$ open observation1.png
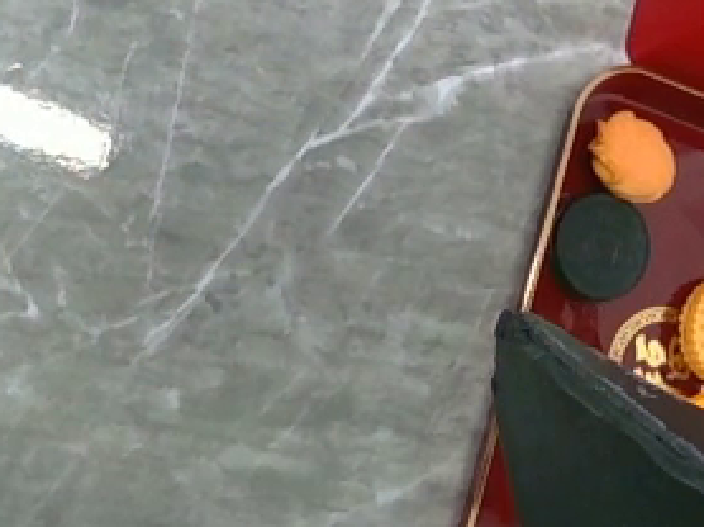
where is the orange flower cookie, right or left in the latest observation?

right

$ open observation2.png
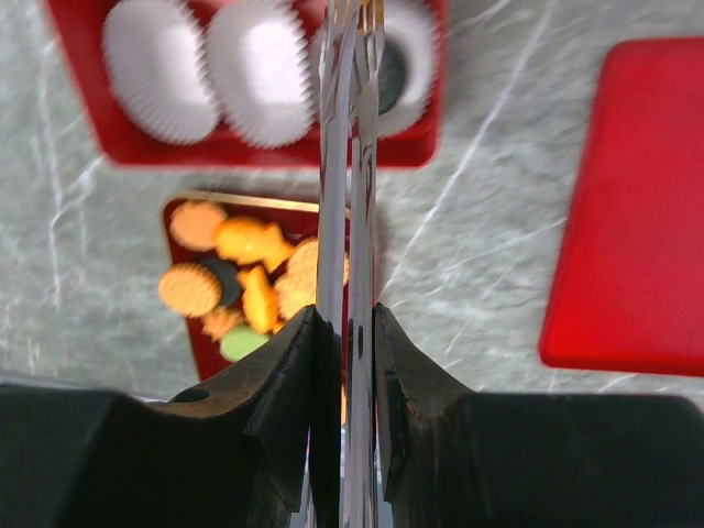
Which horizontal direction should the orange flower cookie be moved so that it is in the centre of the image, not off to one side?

right

